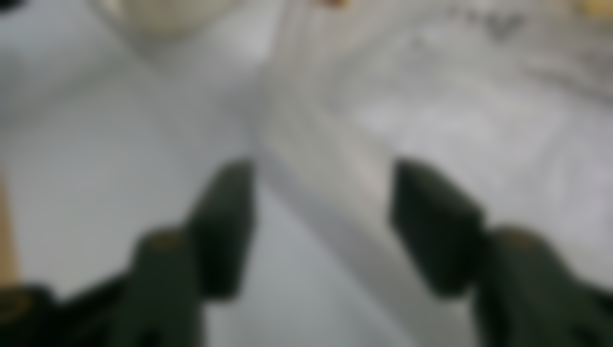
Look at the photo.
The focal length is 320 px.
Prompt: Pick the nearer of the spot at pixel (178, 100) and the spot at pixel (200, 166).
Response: The spot at pixel (200, 166)

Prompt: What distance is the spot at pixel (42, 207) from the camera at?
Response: About 22.4 centimeters

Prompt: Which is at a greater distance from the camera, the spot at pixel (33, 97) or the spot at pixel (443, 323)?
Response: The spot at pixel (33, 97)

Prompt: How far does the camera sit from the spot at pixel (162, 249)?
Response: About 6.5 centimeters

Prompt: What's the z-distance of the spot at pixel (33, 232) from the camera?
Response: About 21.3 centimeters

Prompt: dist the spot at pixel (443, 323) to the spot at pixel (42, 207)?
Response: About 26.7 centimeters

